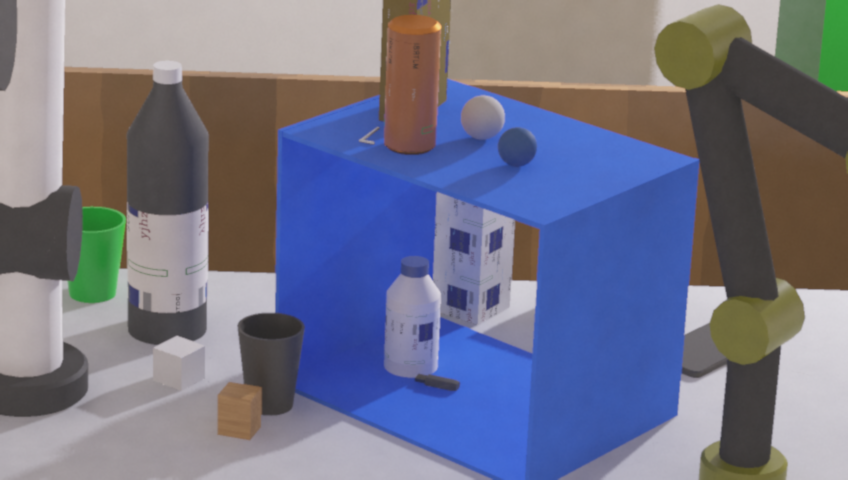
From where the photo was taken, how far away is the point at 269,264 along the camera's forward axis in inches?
137.07

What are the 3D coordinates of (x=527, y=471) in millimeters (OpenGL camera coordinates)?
(102, -229, -2616)

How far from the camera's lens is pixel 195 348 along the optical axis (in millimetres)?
2816

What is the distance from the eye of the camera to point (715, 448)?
8.718 feet

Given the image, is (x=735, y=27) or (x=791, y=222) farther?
(x=791, y=222)

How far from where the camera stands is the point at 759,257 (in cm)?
255.0

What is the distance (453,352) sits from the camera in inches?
114.61

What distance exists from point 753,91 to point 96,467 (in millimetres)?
751

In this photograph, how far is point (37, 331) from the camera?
2.73 metres

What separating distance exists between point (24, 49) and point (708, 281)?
117.8 centimetres

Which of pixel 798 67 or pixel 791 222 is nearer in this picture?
pixel 791 222

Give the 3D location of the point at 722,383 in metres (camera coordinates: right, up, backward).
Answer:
(0.325, -0.156, -2.877)

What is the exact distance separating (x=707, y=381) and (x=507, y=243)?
11.31 inches

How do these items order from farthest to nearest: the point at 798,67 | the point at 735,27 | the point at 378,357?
the point at 798,67 → the point at 378,357 → the point at 735,27

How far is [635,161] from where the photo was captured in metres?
2.68

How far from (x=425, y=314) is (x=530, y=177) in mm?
264

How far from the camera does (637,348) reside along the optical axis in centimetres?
270.2
